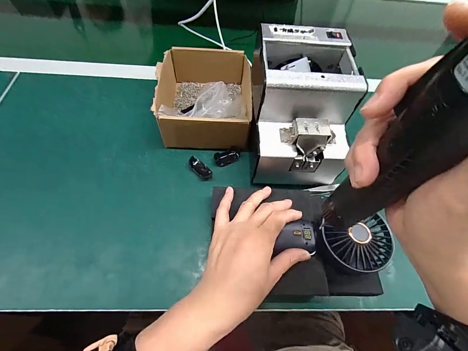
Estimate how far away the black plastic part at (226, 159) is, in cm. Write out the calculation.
Opposite edges: (213, 159), (240, 153)
Real size ≈ 4.5 cm
Apparent size = √((240 − 213)² + (159 − 153)²) = 28 px
Focal length ≈ 250 px
Distance from the camera = focal length × real size ÷ apparent size = 250 × 4.5 ÷ 28 = 40.2 cm
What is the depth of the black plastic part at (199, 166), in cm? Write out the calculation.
Opposite edges: (189, 158), (211, 178)
Real size ≈ 4.6 cm
Apparent size = √((211 − 189)² + (178 − 158)²) = 30 px
Distance from the camera = focal length × real size ÷ apparent size = 250 × 4.6 ÷ 30 = 38.3 cm
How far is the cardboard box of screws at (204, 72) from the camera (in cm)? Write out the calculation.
Opposite edges: (201, 48), (201, 149)
Real size ≈ 17.2 cm
Apparent size = 149 − 48 = 101 px
Distance from the camera = focal length × real size ÷ apparent size = 250 × 17.2 ÷ 101 = 42.6 cm
